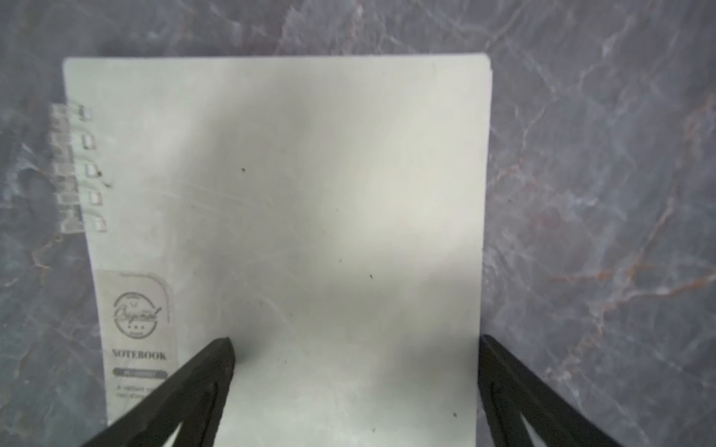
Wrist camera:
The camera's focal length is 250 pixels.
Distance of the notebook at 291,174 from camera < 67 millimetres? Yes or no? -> No.
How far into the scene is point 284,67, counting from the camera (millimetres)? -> 91 millimetres.
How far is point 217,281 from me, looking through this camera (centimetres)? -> 9.7 centimetres.
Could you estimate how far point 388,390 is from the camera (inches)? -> 3.8 inches.
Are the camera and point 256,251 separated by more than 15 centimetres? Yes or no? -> No.
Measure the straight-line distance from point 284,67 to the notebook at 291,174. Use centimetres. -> 3.6 centimetres.
